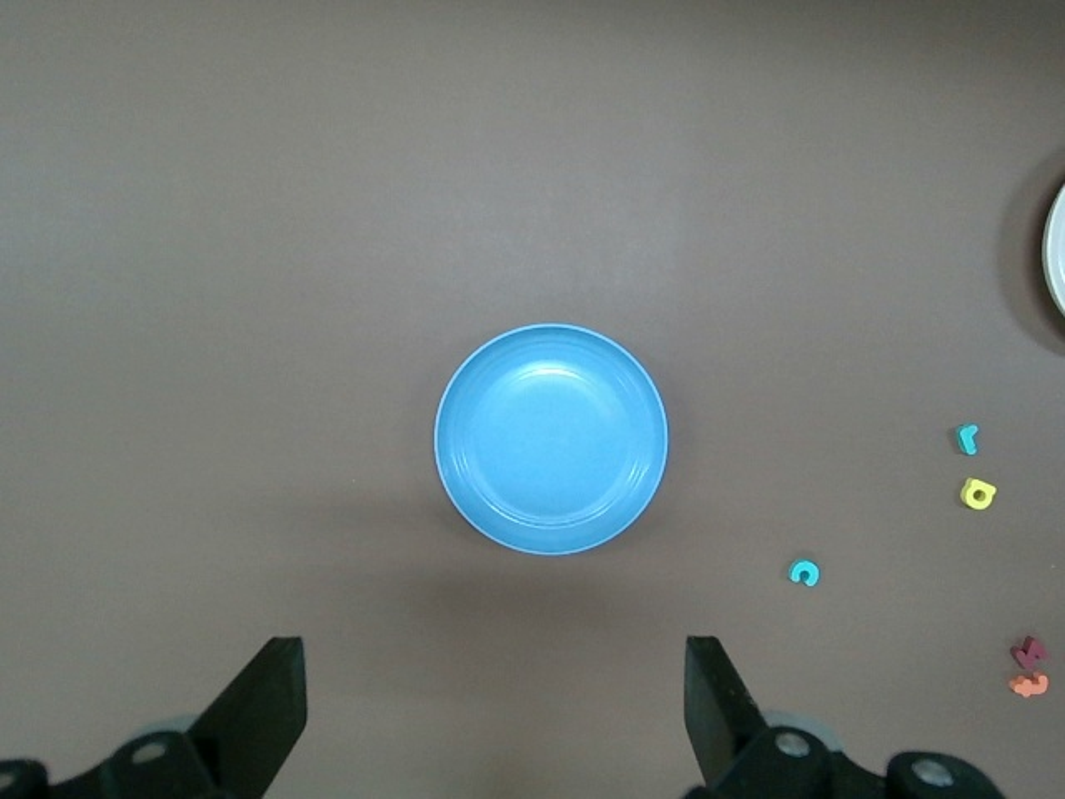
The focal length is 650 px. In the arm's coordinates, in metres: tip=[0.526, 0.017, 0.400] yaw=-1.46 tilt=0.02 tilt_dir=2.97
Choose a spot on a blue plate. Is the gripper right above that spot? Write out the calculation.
Blue plate: at (553, 433)
Spot straight below the gripper: (528, 429)
Gap right in the picture ≈ 0.022 m
Gap up in the picture ≈ -0.004 m
Picture right, in the arm's axes = (cos(yaw), sin(yaw)) = (cos(-1.46), sin(-1.46)) = (0.111, -0.994)
Picture up, in the arm's axes = (-sin(yaw), cos(yaw)) = (0.994, 0.111)
Move = gap right × picture right + gap up × picture up = 0.022 × (0.111, -0.994) + (-0.004) × (0.994, 0.111) = (-0.002, -0.022) m
Target = tip + move = (0.526, 0.017) + (-0.002, -0.022) = (0.524, -0.005) m
Length of the move = √((-0.002)² + (-0.022)²) = 0.022 m
Lined up (within 0.02 m)? 0.022 ≥ 0.02, so no
